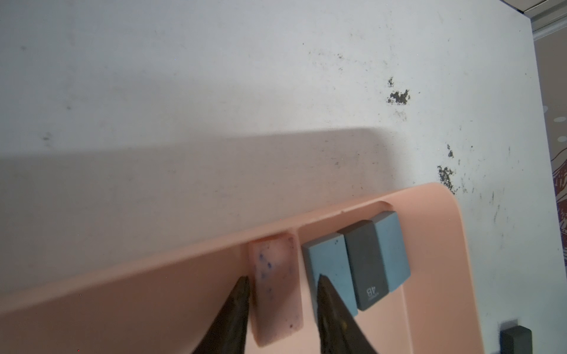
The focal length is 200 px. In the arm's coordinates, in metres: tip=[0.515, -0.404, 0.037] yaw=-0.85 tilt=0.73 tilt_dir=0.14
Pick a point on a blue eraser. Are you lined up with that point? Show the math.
Blue eraser: pixel (325, 263)
Going straight down, the gripper lands at: (279, 282)
Gap right in the picture ≈ 0.029 m
Gap up in the picture ≈ 0.005 m
Picture right, in the arm's axes = (cos(yaw), sin(yaw)) = (cos(-0.85), sin(-0.85)) = (0.660, -0.751)
Picture up, in the arm's axes = (-sin(yaw), cos(yaw)) = (0.751, 0.660)
Move = gap right × picture right + gap up × picture up = 0.029 × (0.660, -0.751) + 0.005 × (0.751, 0.660) = (0.023, -0.018) m
New position = tip + move = (0.515, -0.404) + (0.023, -0.018) = (0.538, -0.422) m
Length of the move = √(0.023² + (-0.018)²) = 0.029 m
Lined up (within 0.02 m)? 0.029 ≥ 0.02, so no
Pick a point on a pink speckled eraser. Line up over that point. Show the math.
Pink speckled eraser: pixel (276, 285)
Going straight down, the gripper lands at: (279, 282)
Gap right in the picture ≈ -0.001 m
Gap up in the picture ≈ -0.001 m
Picture right, in the arm's axes = (cos(yaw), sin(yaw)) = (cos(-0.85), sin(-0.85)) = (0.660, -0.751)
Picture up, in the arm's axes = (-sin(yaw), cos(yaw)) = (0.751, 0.660)
Move = gap right × picture right + gap up × picture up = -0.001 × (0.660, -0.751) + (-0.001) × (0.751, 0.660) = (-0.001, 0.000) m
New position = tip + move = (0.515, -0.404) + (-0.001, 0.000) = (0.514, -0.404) m
Length of the move = √((-0.001)² + 0.000²) = 0.001 m
Already lined up (within 0.02 m)? 0.001 < 0.02, so yes
